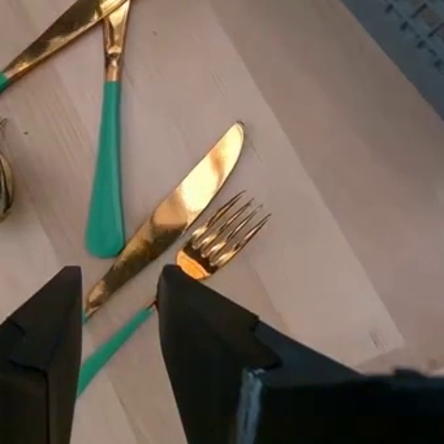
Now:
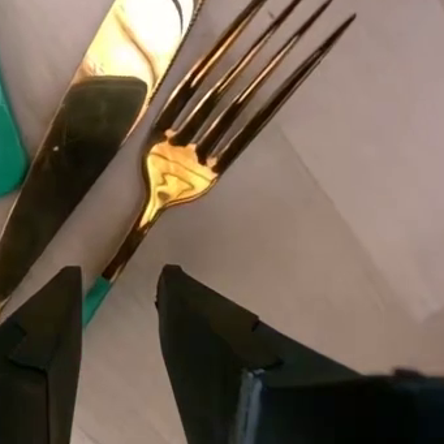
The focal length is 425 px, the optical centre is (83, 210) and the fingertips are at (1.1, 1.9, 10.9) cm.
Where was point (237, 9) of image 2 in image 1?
[224, 203]
